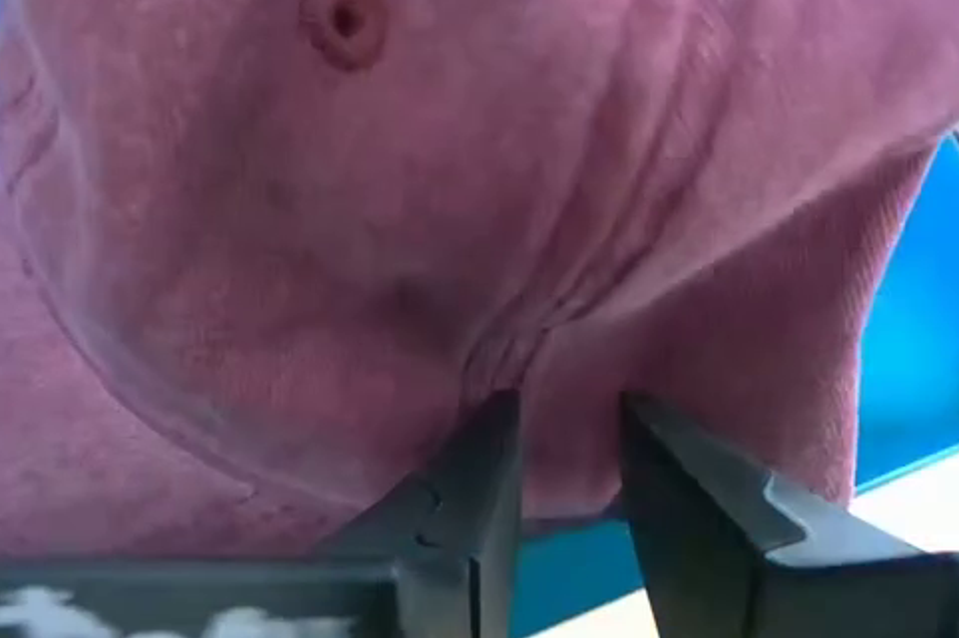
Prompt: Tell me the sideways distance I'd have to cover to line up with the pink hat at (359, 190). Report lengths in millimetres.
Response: 31 left

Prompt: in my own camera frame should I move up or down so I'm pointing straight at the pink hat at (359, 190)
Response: up

